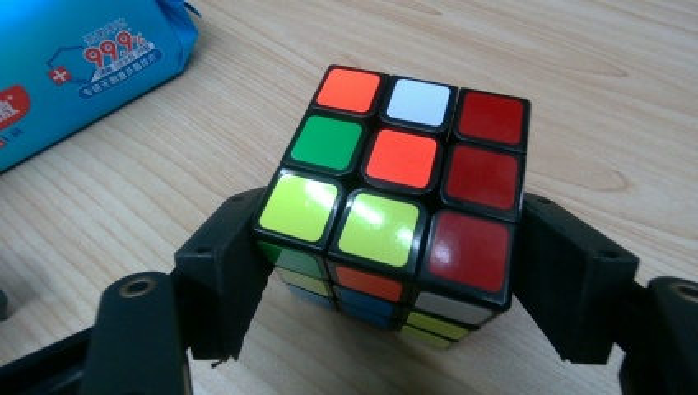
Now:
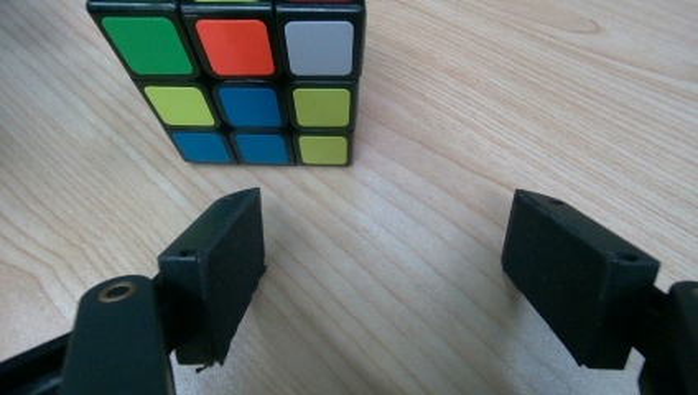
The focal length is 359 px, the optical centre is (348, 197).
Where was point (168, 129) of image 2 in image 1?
on the gripper
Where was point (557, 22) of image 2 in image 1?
[580, 178]
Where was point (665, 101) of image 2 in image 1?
out of view
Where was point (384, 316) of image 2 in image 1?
out of view
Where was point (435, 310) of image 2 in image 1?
out of view
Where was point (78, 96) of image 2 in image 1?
hidden
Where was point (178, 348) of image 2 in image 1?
on the gripper
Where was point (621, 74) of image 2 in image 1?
[664, 249]
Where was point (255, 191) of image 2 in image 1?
on the gripper
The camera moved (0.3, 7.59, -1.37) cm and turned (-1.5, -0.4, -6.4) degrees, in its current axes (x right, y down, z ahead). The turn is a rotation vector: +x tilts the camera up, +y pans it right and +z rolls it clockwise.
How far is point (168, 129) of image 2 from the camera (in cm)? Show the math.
Same point in image 1: it moves with the camera, so can't triangulate
Depth by eye ≈ 9.3 cm
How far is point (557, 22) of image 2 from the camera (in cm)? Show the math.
Same point in image 1: (580, 178)
Lens distortion: small
Without the rotation = (580, 178) rotated by (1.5, 0.4, 6.4) degrees = (585, 195)
Shift in y = 195 - 22 = 173 px
Pixels from centre = 195 - 197 = -2 px
Depth = (focal length × move down - pixels from centre × move ahead) / shift = (359 × 7.59 - (-2) × (-1.37)) / 173 = (2724.81 - 2.74) / 173 = 2722.07 / 173 = 15.7 cm
